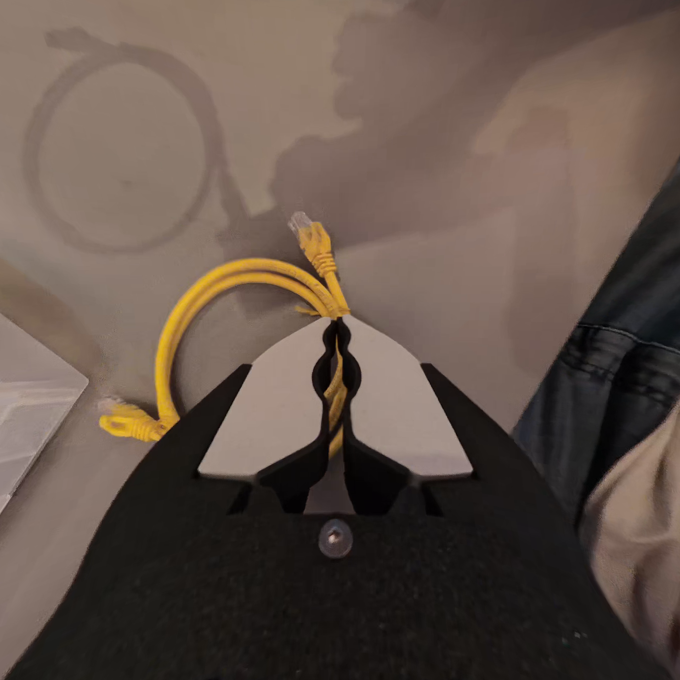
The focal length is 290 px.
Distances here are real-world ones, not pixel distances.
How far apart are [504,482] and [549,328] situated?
0.129 meters

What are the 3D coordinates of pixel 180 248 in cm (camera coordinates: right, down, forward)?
(-9.9, -5.7, 17.8)

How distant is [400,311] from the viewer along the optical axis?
0.537ft

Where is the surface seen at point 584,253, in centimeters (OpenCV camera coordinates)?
(13.5, -4.8, 15.8)

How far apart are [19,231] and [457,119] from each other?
0.288 metres

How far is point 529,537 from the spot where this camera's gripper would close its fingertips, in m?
0.108

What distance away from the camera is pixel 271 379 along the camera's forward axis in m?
0.088

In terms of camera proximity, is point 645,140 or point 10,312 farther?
point 10,312

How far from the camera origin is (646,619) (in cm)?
19.6

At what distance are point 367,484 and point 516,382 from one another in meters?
0.121

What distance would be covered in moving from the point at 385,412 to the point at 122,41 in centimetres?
29.8

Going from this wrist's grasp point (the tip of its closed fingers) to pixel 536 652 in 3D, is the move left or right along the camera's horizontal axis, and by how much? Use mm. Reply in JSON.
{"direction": "right", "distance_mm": 27}

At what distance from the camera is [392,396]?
83 millimetres

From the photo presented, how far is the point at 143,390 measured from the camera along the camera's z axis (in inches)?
6.72

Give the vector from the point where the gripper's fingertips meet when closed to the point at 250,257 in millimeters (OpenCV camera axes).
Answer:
(-53, -40, 30)

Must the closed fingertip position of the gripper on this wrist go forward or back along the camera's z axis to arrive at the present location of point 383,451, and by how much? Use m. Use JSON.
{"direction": "back", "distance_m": 0.076}

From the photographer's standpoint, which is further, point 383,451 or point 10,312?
point 10,312

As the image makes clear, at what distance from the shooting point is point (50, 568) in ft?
0.540

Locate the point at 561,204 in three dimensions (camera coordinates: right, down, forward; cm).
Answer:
(12.5, -7.7, 16.2)

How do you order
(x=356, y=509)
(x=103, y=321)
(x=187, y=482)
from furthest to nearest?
(x=103, y=321) > (x=356, y=509) > (x=187, y=482)

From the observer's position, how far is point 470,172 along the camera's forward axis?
0.168 m

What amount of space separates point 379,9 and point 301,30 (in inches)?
2.01

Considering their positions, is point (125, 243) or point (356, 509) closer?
point (356, 509)

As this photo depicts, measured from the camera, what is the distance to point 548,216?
0.531ft

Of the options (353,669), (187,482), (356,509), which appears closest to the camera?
(353,669)

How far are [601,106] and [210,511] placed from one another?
0.268 meters

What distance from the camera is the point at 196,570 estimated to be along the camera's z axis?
0.148 feet
